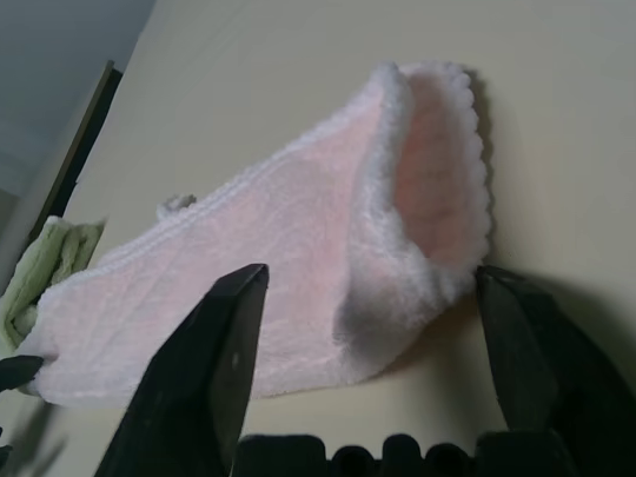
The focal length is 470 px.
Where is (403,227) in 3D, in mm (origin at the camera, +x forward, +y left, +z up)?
(130, -24, 3)

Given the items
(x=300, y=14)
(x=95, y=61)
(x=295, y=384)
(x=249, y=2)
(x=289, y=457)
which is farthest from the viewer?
(x=95, y=61)

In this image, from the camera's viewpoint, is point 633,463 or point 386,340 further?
point 386,340

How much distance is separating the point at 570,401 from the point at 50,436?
0.44 meters

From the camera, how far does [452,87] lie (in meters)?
0.16

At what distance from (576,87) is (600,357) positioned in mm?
97

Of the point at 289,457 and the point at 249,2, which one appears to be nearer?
the point at 289,457

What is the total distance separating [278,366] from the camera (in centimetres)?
17.4

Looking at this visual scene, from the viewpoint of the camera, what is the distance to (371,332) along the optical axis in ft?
0.45

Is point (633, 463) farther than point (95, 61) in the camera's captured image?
No

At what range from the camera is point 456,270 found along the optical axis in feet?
0.42

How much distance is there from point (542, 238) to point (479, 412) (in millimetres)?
51

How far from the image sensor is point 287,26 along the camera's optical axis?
35.4 centimetres

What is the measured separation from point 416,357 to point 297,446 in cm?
8.7

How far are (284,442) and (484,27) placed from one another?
0.18 m

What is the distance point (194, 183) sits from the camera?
0.37 meters

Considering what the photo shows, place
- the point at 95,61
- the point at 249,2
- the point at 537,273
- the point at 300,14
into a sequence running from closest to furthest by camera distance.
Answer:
1. the point at 537,273
2. the point at 300,14
3. the point at 249,2
4. the point at 95,61

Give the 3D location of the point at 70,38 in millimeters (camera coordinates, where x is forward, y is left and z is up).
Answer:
(1516, 810, 654)

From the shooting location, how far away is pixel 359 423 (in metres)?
0.15

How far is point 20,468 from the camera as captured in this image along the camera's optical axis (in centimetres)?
41.9

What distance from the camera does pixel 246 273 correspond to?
0.380 ft

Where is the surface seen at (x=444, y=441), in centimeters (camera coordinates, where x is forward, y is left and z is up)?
(13.0, -3.5, -5.7)

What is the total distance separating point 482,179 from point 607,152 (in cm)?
3.4
